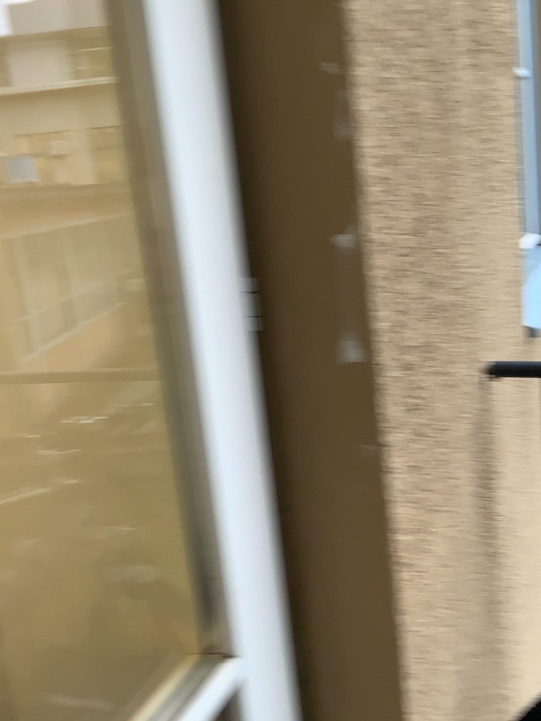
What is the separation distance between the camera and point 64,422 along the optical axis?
4.14 ft

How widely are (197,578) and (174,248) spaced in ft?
1.21

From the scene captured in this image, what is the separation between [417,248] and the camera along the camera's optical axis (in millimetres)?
1044

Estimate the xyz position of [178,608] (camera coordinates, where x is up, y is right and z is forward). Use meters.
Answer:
(-0.37, -0.14, 1.20)

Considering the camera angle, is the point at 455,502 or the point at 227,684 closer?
the point at 227,684

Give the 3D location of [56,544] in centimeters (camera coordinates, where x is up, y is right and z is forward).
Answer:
(-30, -35, 133)

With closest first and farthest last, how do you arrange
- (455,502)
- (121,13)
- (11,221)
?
1. (121,13)
2. (11,221)
3. (455,502)

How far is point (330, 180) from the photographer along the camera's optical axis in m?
0.91

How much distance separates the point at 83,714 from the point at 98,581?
0.24 m

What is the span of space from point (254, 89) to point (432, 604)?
0.74 meters

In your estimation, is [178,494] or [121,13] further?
[178,494]

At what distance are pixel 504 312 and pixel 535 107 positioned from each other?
2.12m

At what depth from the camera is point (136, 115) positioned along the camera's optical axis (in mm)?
807

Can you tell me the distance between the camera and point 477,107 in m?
1.70

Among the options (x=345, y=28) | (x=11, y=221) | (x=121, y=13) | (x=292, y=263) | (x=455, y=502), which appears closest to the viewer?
(x=121, y=13)

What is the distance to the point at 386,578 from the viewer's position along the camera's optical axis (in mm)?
1005

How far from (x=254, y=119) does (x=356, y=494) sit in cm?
47

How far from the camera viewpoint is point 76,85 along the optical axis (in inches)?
43.8

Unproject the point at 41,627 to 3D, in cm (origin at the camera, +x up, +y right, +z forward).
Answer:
(-46, -39, 140)

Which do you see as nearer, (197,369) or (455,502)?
(197,369)

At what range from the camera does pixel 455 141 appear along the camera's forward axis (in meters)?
1.42

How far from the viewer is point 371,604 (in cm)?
103

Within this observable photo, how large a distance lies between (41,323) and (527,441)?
131cm
